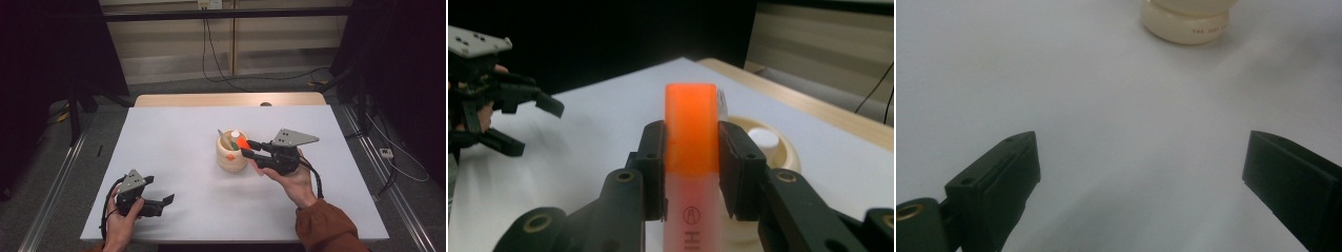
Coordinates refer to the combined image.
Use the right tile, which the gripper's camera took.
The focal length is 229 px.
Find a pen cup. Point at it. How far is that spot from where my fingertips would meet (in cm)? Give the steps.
Where the fingertips would meet: pixel (1138, 141), depth ≈ 11.4 cm
Pen cup: pixel (1186, 24), depth ≈ 23.1 cm
Ahead = object depth - fingertip depth = 23.1 - 11.4 = 11.7 cm
Right of the fingertips ≈ 5.9 cm
Down from the fingertips ≈ -11.1 cm
Distance = √(ahead² + right² + down²) = √(11.7² + 5.9² + (-11.1)²) = 17.2 cm
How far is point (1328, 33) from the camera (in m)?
0.301
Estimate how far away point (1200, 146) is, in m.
0.168
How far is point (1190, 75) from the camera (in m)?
0.222
